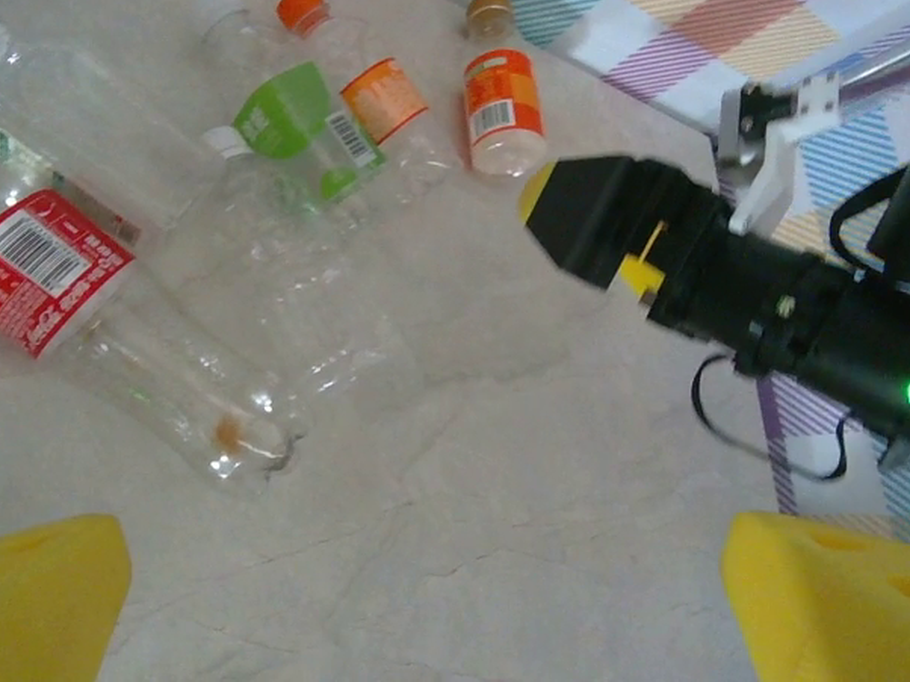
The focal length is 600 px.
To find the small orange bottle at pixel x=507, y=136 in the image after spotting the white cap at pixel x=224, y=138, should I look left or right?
Right
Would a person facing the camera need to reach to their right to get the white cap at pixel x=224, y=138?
Yes
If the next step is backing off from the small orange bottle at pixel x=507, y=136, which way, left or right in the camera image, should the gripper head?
Left
